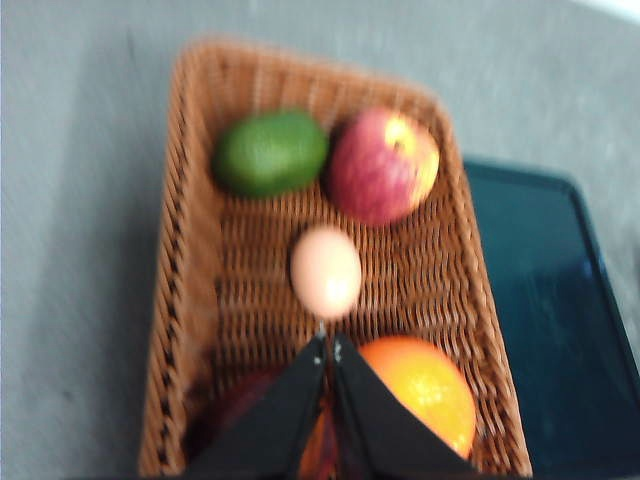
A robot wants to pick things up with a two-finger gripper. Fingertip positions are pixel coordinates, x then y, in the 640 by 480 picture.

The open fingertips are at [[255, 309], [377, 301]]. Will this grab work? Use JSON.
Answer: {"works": true}

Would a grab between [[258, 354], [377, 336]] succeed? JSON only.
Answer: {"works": false, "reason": "slips"}

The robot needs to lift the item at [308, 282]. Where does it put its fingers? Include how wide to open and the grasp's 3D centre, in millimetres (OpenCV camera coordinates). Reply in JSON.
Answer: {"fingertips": [[250, 276], [375, 281]], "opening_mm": 87, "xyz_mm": [-11, 26, 296]}

